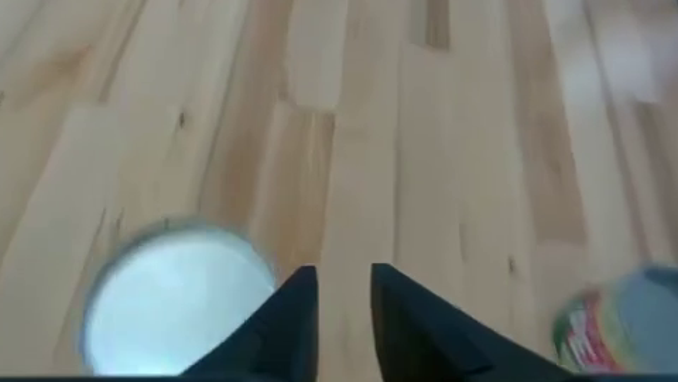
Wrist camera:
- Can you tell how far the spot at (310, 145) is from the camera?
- The camera sees the spot at (310, 145) at a depth of 30.9 centimetres.
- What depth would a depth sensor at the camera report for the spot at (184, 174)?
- Measured from the camera, the spot at (184, 174) is 28.0 centimetres away.
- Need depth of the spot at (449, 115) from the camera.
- The spot at (449, 115) is at a depth of 34.7 centimetres.
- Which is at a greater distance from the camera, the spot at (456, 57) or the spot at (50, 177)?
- Of the spot at (456, 57) and the spot at (50, 177), the one farther from the camera is the spot at (456, 57).
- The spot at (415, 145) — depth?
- Along the camera's viewing axis, the spot at (415, 145) is 32.7 centimetres out.
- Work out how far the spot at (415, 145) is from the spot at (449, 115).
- A string stretched from the spot at (415, 145) to the spot at (449, 115) would measure 4.1 centimetres.
